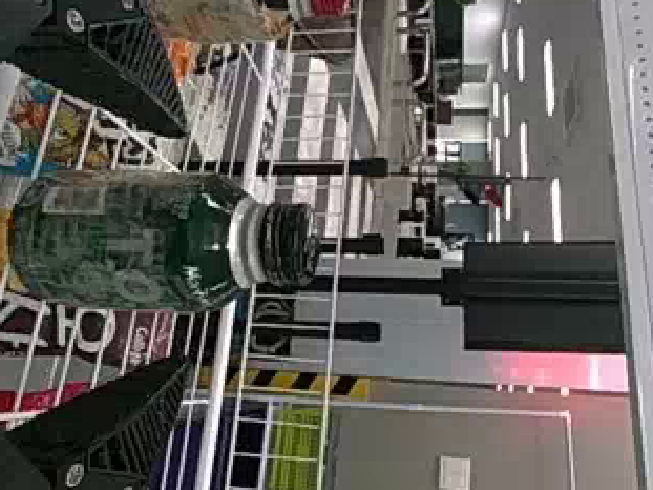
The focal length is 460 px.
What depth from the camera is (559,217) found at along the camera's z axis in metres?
5.62

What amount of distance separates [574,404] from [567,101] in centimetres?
494.6

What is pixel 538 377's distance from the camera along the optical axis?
184.9cm

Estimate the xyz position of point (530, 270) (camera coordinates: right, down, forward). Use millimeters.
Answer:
(599, 74, 1290)

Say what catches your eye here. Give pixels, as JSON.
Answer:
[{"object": "green bottle", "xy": [156, 242]}]

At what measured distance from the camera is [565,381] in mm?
1822

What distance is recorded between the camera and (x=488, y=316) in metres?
1.29

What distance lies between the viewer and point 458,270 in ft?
4.29

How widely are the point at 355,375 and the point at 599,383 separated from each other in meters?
1.02

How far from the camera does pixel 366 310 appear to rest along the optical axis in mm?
2090

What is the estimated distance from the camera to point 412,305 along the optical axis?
80.60 inches

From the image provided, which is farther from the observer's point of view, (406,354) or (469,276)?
(406,354)

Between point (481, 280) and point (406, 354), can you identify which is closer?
point (481, 280)

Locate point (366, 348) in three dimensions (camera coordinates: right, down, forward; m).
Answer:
(0.182, 0.460, 2.034)

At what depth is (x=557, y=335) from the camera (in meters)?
1.24

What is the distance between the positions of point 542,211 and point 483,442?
5388mm

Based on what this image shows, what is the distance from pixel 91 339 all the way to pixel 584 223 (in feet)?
17.65

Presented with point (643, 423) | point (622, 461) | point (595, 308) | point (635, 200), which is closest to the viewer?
point (643, 423)
